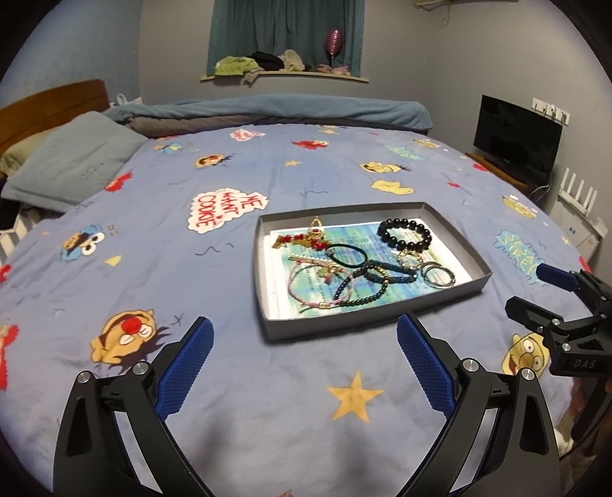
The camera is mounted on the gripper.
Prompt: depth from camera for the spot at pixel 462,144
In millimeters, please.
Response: About 1577mm.

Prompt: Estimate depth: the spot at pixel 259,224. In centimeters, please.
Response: Approximately 33.8cm.

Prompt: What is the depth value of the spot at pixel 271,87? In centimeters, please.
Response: 180.6cm or so.

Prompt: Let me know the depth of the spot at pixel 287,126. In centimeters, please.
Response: 99.8cm, roughly.

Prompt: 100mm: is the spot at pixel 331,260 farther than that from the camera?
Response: yes

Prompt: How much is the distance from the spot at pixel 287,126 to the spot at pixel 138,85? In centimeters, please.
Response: I get 184.0cm.

